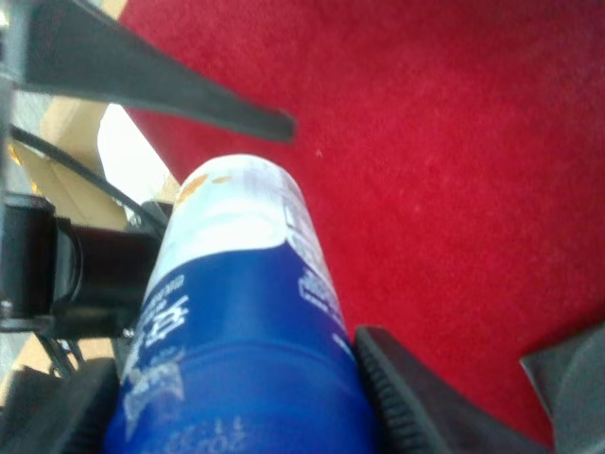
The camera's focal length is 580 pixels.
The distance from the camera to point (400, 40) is 18.7 inches.
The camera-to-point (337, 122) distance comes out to 19.8 inches.
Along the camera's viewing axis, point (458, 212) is 16.8 inches out.
